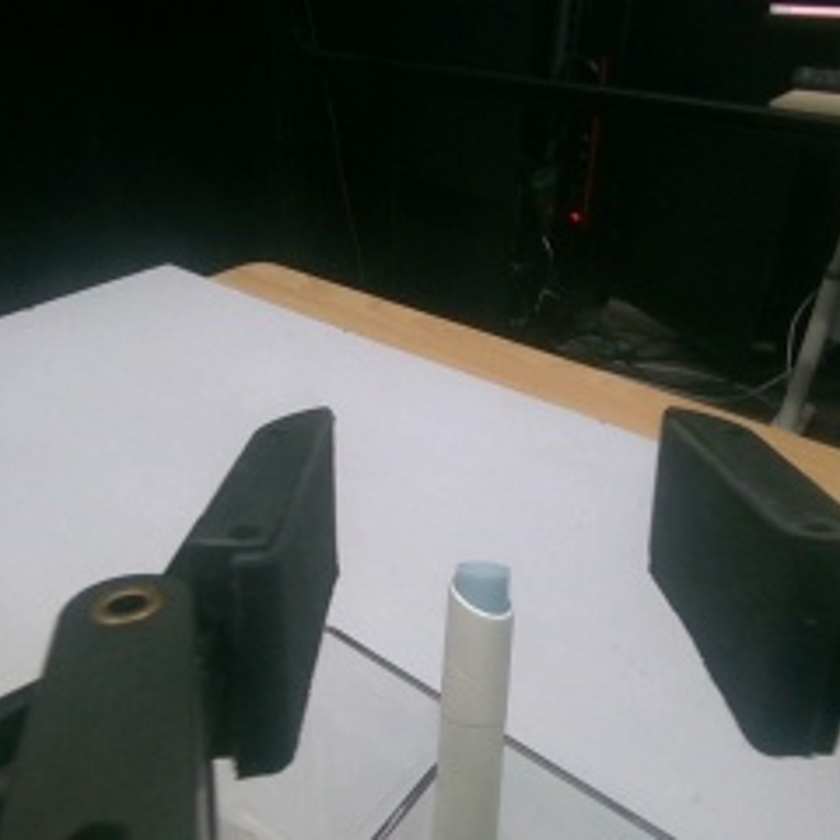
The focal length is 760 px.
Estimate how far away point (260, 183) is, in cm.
142.2
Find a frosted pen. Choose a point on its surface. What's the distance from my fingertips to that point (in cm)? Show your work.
Where the fingertips would meet: at (477, 464), depth ≈ 11.2 cm
Frosted pen: at (481, 617), depth ≈ 12.3 cm
Ahead = object depth - fingertip depth = 12.3 - 11.2 = 1.1 cm
Right of the fingertips ≈ 0.2 cm
Down from the fingertips ≈ 2.6 cm
Straight-line distance = √(ahead² + right² + down²) = √(1.1² + 0.2² + 2.6²) = 2.8 cm
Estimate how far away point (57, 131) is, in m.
1.07
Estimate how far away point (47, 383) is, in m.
0.47
